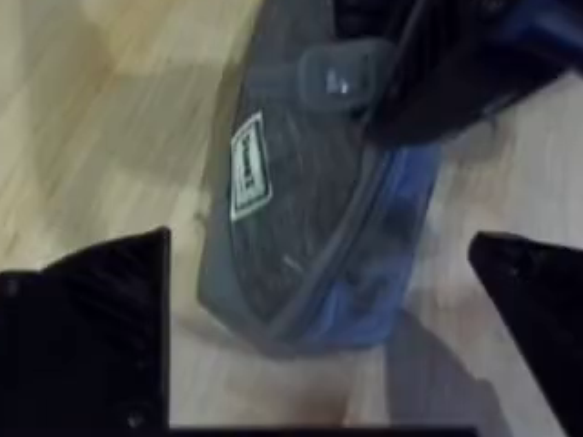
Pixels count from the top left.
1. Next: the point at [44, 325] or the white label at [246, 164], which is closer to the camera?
The point at [44, 325]
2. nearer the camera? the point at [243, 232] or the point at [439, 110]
The point at [439, 110]
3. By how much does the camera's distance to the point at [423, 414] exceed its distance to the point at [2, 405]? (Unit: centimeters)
Approx. 15.3 centimetres
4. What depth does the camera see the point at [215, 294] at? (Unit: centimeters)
Approx. 25.1 centimetres
